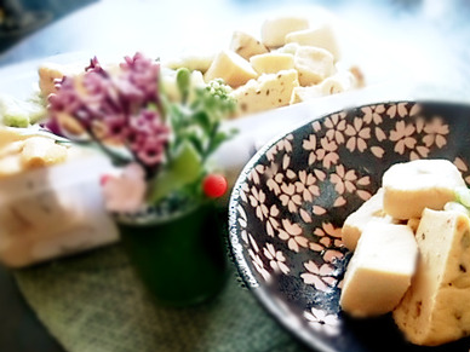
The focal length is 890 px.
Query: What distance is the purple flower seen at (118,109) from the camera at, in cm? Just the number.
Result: 34.0
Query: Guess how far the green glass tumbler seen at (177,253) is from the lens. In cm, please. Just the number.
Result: 35.8
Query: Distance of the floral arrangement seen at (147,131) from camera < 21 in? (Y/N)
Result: Y
